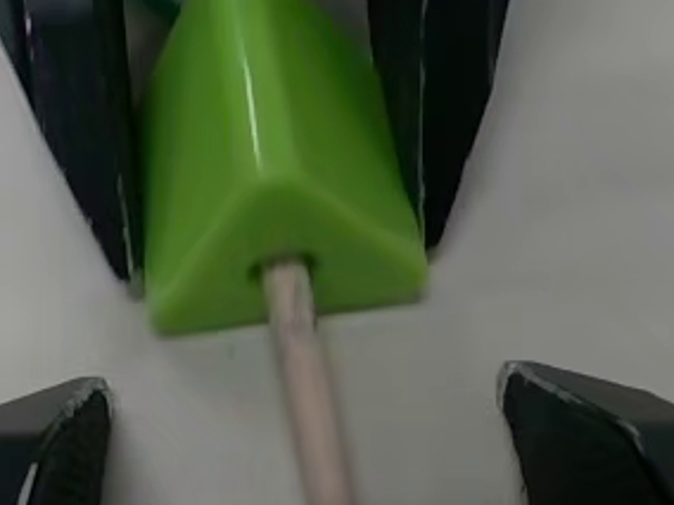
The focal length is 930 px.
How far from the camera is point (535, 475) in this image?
0.304 feet

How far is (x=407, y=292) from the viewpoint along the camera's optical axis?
106 mm

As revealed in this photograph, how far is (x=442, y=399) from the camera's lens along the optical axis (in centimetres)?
10.1

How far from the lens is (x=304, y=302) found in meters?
0.10

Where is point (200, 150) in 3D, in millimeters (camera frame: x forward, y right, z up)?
(97, -14, 11)

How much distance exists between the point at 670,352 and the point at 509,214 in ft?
0.08

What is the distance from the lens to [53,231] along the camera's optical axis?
0.11 meters

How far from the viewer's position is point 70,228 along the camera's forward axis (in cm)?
10.9

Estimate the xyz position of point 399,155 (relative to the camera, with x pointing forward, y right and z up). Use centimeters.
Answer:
(10.9, 0.7, 1.1)

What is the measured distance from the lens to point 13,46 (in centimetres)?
9.4

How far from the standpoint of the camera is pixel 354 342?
4.12 inches

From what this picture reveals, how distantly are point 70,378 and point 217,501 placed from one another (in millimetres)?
21

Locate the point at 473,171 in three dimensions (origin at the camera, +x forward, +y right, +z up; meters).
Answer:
(0.114, 0.016, 0.009)

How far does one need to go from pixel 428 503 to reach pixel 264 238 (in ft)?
0.10

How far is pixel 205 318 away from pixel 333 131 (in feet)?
0.08

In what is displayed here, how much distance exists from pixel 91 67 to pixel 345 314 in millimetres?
38

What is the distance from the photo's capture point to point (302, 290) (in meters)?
0.10

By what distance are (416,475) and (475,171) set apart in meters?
0.04
